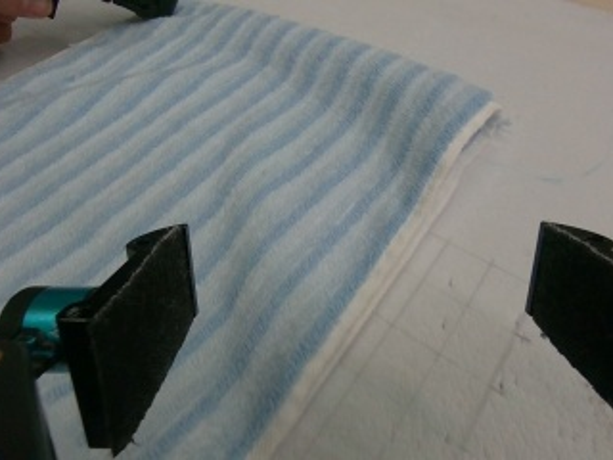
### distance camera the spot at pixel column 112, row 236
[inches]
I'd say 7.3 in.

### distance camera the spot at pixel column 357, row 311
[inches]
I'd say 6.2 in.

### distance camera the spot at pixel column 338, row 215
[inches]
I'd say 7.5 in.

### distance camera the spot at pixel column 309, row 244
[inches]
I'd say 7.1 in.

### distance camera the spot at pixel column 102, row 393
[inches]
I'd say 2.6 in.

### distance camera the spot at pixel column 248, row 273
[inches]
I'd say 6.8 in.

